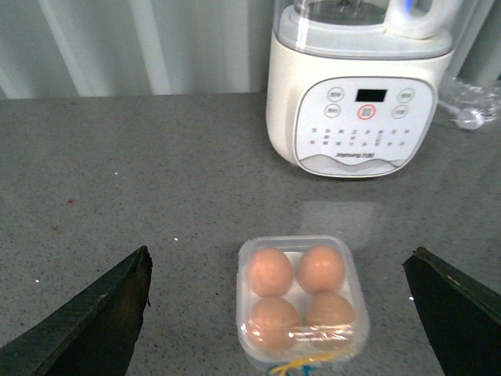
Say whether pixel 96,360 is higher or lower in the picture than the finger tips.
lower
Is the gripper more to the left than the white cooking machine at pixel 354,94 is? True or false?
true
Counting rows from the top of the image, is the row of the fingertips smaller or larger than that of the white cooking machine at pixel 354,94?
larger
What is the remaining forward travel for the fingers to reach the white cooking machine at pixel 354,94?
roughly 10.2 in
